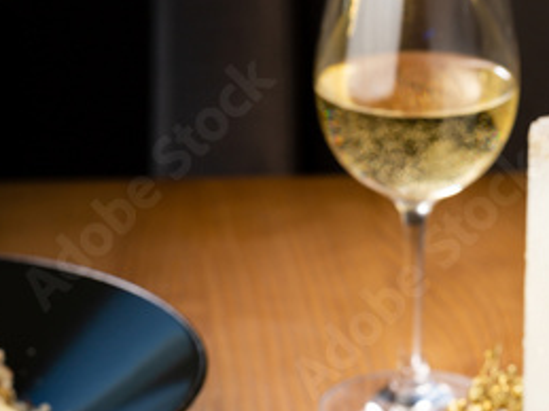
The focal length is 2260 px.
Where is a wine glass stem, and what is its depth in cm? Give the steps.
Position in the image: (416, 280)
Edges: (414, 206), (418, 382)
Size in pixels = sqrt((418 - 414)^2 + (382 - 206)^2) = 176 px
Physical size: about 8.8 cm
Depth = focal length * physical size / size in pixels = 2260 * 8.8 / 176 = 113.0 cm
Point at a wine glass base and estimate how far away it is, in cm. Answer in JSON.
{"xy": [391, 409], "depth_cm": 112.4}
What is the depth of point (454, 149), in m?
1.058
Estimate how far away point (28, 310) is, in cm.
117.9
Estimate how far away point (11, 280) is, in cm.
119.5
